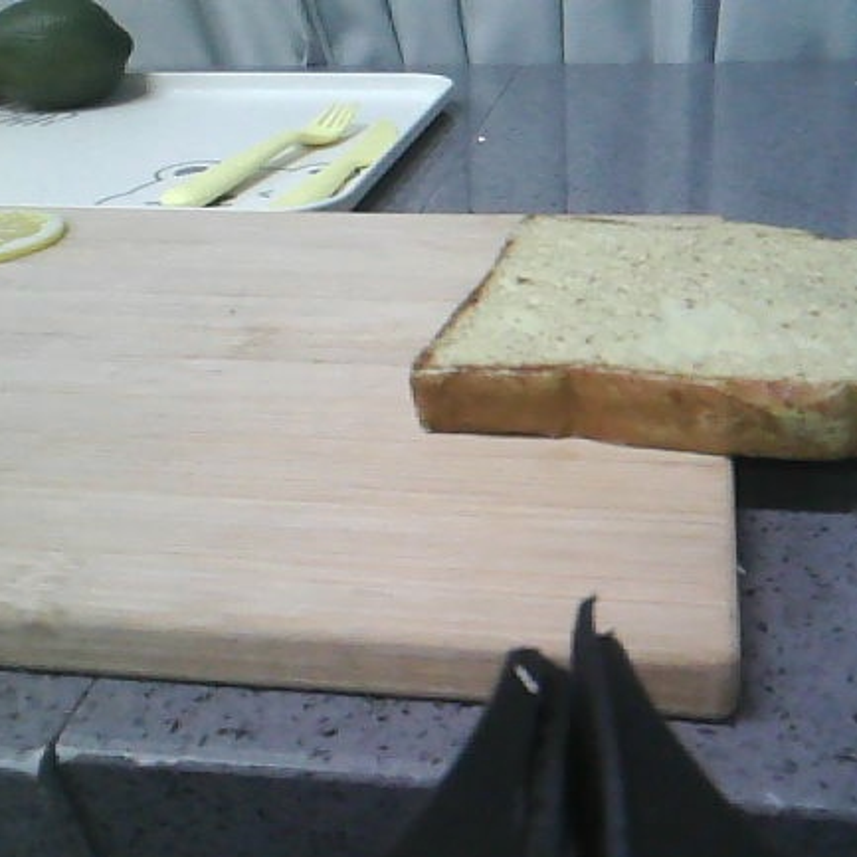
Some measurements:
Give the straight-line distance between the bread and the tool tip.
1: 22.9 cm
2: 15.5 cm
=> 2: 15.5 cm
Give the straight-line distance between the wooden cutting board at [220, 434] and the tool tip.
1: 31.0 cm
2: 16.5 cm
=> 2: 16.5 cm
